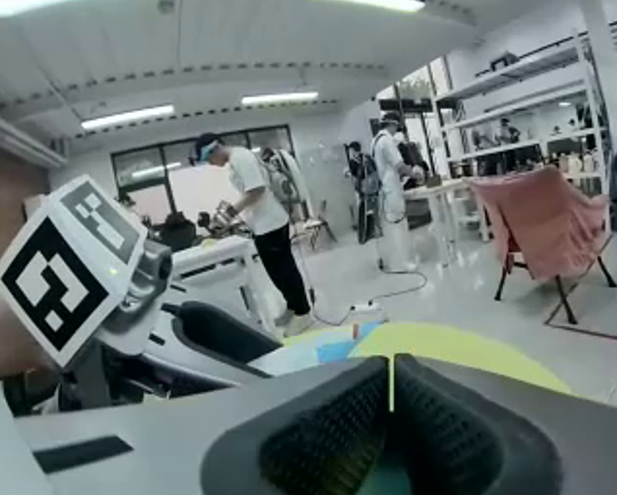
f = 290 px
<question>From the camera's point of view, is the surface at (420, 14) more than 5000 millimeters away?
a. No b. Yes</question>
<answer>a</answer>
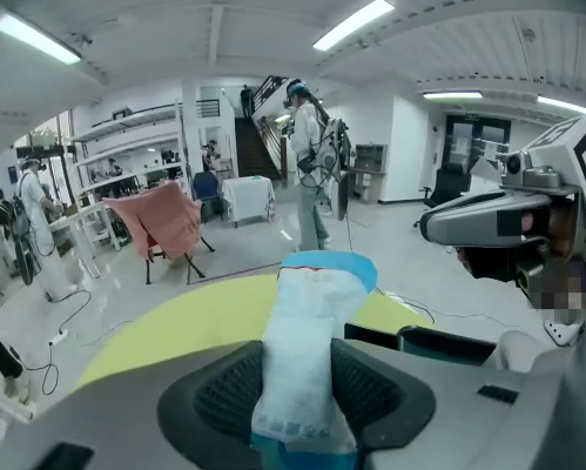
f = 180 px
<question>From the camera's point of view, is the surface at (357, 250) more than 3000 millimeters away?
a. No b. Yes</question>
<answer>a</answer>
